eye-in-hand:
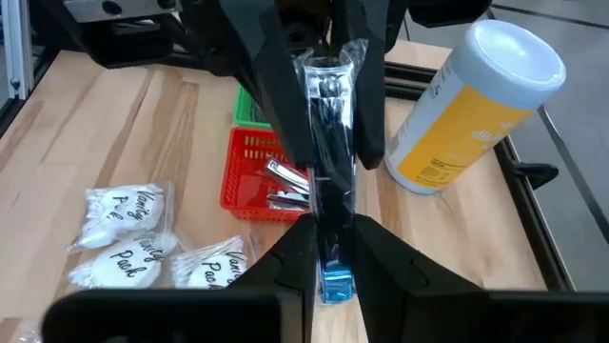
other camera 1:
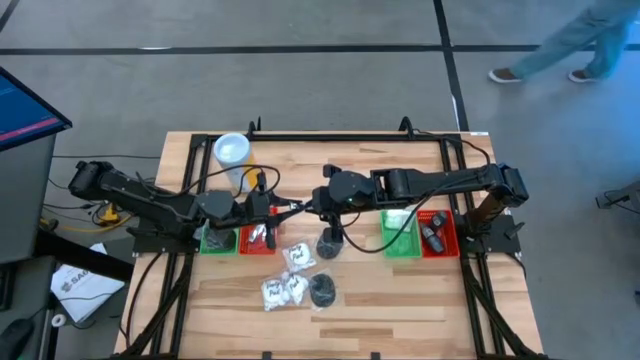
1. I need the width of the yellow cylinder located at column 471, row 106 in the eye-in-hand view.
103 mm
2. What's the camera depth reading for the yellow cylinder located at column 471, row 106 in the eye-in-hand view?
320 mm
